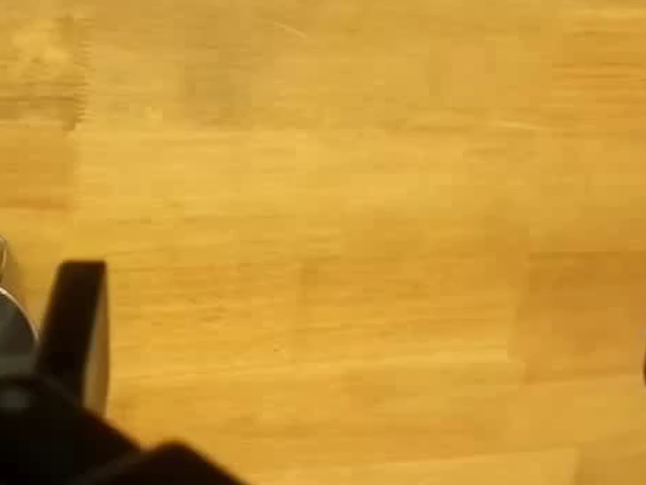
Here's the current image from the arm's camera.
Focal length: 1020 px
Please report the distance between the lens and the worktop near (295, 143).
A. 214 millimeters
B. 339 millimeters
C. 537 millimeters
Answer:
C.
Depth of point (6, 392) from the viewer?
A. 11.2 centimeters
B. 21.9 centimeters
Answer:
A.
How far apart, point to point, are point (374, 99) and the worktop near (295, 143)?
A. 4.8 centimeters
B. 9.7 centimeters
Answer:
A.
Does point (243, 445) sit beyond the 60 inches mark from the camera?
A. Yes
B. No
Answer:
B.
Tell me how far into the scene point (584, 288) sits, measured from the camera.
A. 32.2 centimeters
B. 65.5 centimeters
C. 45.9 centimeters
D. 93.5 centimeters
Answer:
B.
